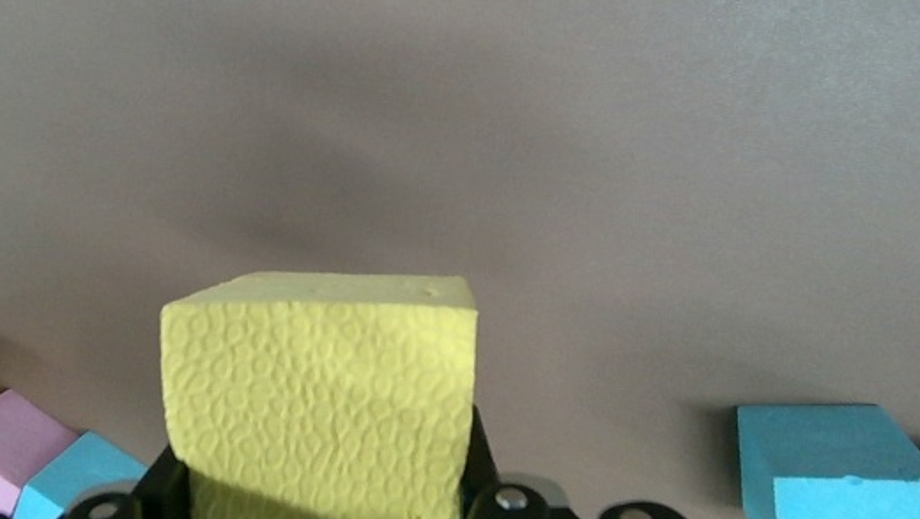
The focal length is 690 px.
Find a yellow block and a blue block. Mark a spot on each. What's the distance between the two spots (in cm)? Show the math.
Yellow block: at (317, 392), depth ~ 12.1 cm
Blue block: at (94, 463), depth ~ 42.1 cm
Gap in the image plane ~ 21.4 cm
Depth gap = 42.1 - 12.1 = 30.0 cm
Distance = sqrt(gap in the image plane**2 + depth gap**2) = sqrt(21.4**2 + 30.0**2) = 36.9 cm
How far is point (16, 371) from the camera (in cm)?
44.8
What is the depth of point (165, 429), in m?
0.426
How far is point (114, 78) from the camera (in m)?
0.384
